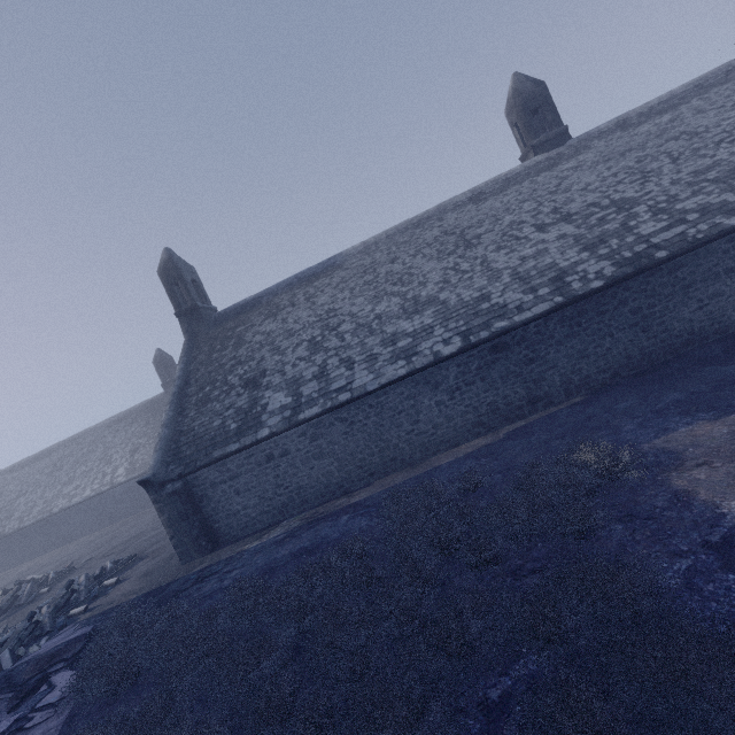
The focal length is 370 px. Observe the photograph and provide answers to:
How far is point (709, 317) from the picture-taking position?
36.2 ft

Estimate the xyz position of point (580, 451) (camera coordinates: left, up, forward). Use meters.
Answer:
(-4.28, -1.70, 7.39)

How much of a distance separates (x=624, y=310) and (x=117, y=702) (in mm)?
15377

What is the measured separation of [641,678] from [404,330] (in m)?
10.7

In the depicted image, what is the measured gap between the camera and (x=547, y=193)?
15.3 meters

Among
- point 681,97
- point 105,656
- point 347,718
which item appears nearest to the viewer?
point 347,718

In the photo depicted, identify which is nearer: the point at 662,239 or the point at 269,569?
the point at 269,569

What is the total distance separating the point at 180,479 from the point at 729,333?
17983mm

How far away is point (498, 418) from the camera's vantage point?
11.8 meters

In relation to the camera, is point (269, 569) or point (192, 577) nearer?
point (269, 569)

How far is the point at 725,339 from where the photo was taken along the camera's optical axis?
10.7 meters

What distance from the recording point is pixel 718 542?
4504 mm

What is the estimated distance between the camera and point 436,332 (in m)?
12.4

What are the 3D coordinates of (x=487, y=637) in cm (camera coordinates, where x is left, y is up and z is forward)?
(-139, -314, 426)

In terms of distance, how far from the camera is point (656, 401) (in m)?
8.84

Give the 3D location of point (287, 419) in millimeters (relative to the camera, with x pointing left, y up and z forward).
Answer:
(2681, -1755, 12344)

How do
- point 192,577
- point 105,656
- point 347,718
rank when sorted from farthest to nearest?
1. point 192,577
2. point 105,656
3. point 347,718

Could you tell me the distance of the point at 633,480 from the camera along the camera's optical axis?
250 inches

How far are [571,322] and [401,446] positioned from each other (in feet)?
21.6

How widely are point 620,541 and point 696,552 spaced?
0.85 metres

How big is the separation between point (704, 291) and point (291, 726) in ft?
47.3

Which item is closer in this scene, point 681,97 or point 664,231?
point 664,231

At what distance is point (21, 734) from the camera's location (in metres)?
6.83
